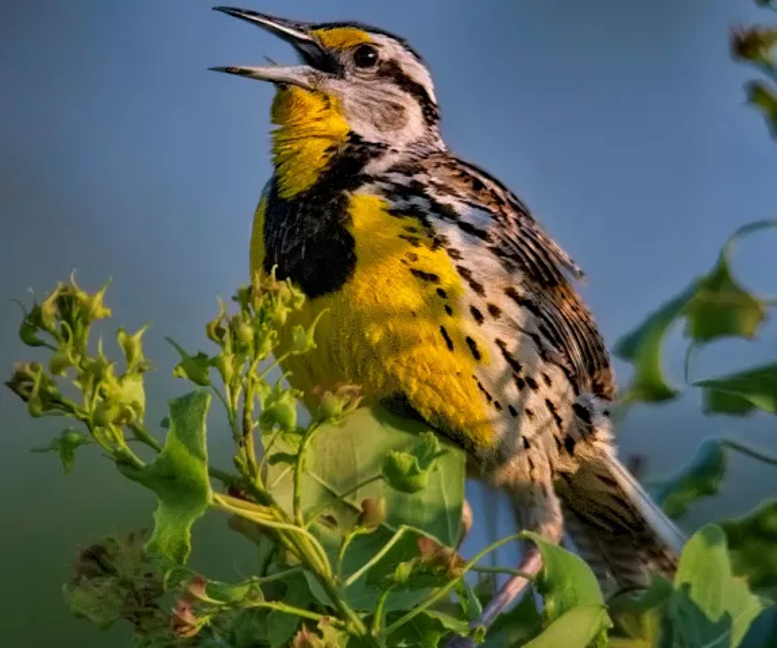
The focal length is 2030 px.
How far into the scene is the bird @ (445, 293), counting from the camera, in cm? 48
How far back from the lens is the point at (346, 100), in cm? 54
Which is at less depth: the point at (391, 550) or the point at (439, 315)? point at (391, 550)
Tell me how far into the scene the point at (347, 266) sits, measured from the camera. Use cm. 47
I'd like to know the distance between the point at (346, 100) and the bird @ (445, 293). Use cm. 8
